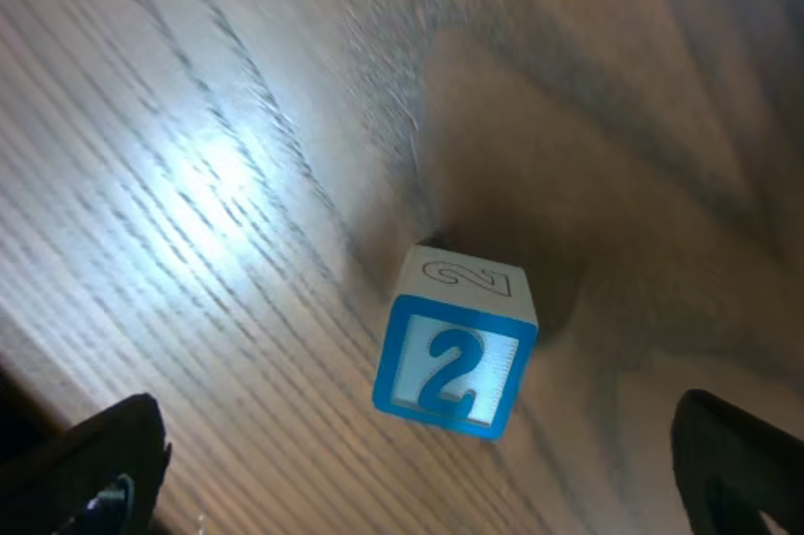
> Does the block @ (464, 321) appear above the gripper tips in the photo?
yes
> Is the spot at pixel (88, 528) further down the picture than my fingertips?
yes
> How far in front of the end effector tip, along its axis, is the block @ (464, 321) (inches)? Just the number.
0.7
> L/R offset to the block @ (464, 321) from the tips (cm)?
right 1.1
